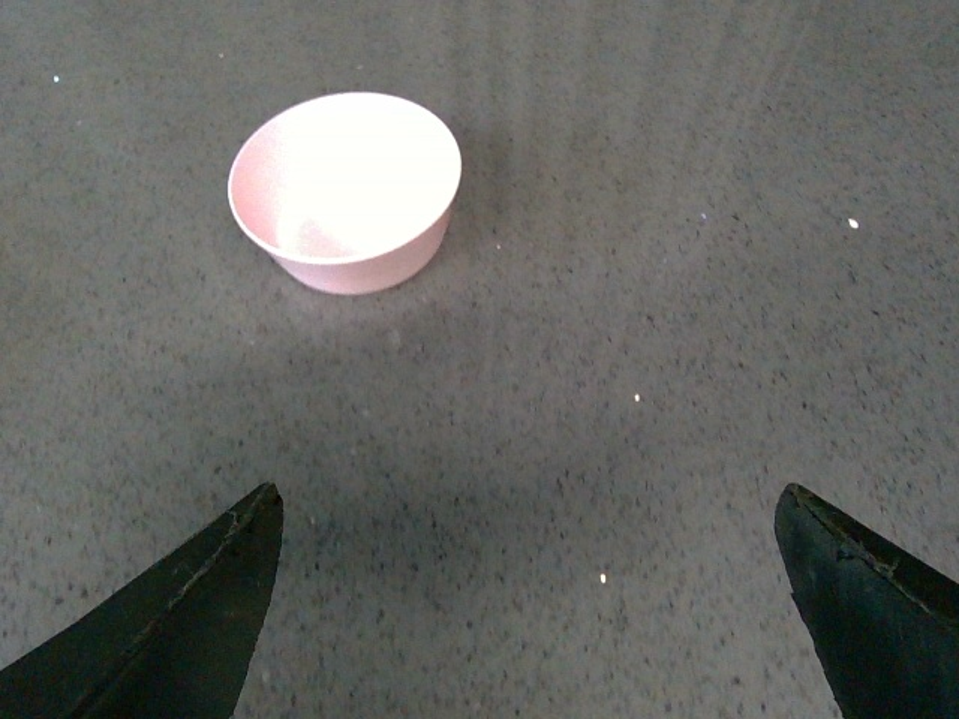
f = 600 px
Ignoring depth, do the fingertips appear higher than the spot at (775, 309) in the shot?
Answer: no
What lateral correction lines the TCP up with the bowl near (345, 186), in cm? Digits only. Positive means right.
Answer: -8.8
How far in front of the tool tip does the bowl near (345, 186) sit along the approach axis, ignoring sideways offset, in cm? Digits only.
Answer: 27.9
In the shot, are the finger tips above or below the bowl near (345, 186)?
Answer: below
